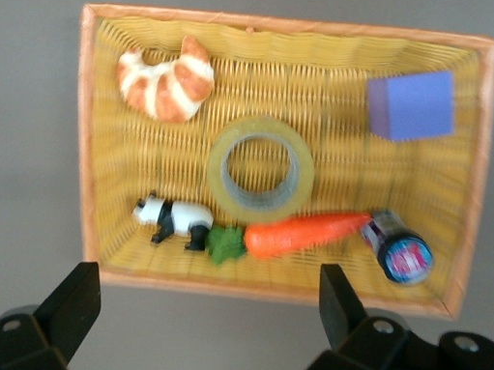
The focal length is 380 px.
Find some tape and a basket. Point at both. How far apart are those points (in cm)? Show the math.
Tape: pixel (274, 205), depth ≈ 40.3 cm
Basket: pixel (302, 72), depth ≈ 41.7 cm
Difference across the image ≈ 14.9 cm
Depth difference = 41.7 − 40.3 = 1.4 cm
Total distance = √(difference across the image² + depth difference²) = √(14.9² + 1.4²) = 15.0 cm
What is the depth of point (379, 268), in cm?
42.3
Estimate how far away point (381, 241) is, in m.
0.371
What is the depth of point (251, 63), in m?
0.419
